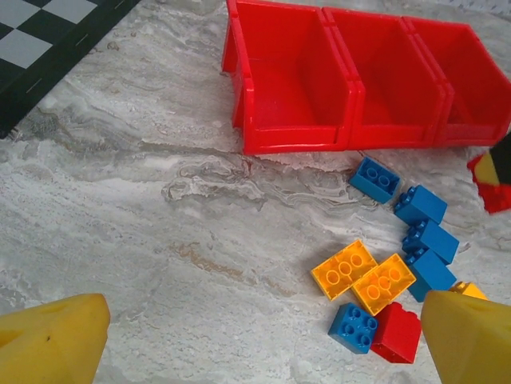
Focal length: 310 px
The blue lego at (419, 204) stays put; if you carried the long red plastic tray at (329, 79) there, would you move it right or left across the image?
right
To keep away from the studs-up blue brick at (354, 327), should the gripper head left or head right?
left
From the long red plastic tray at (329, 79), is the studs-up blue brick at (354, 327) down or up in the frame?
down
In the frame, which way do you look from the blue lego at (419, 204) to find the long red plastic tray at (329, 79): down or up?
up
Quick check: if the gripper pushes 50 cm straight ahead, do the fingertips go beyond the long red plastic tray at (329, 79)?
yes
